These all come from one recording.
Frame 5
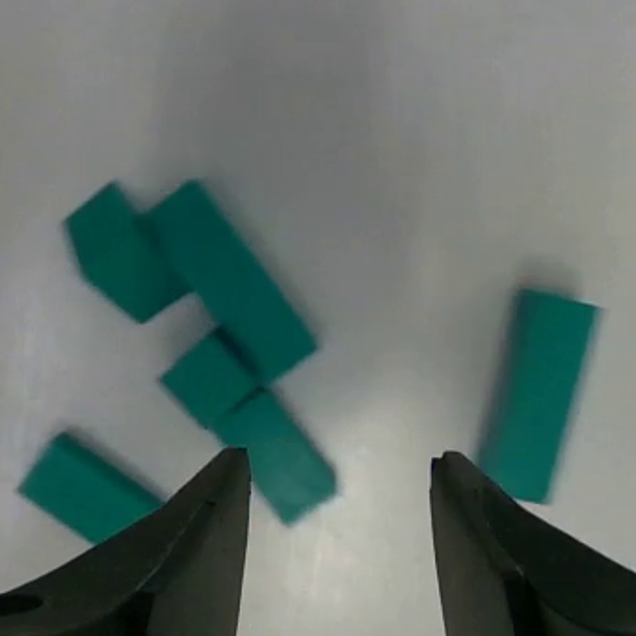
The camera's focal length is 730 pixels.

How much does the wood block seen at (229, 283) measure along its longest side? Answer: Approx. 7.3 cm.
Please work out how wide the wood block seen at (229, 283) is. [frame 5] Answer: Approx. 2.4 cm.
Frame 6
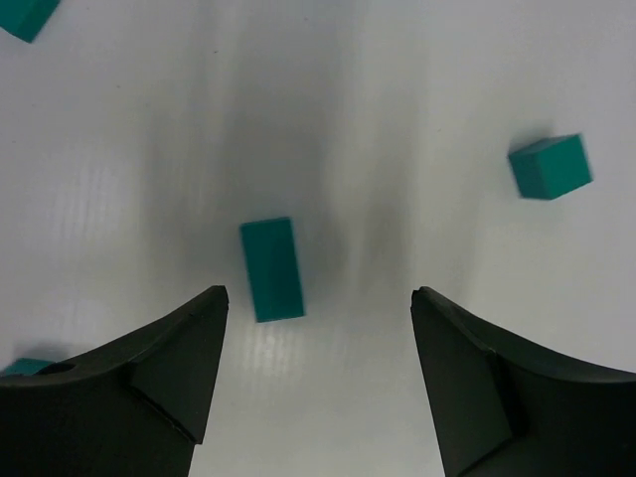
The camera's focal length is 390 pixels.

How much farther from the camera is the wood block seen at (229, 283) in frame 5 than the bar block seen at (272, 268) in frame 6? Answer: 7.1 cm.
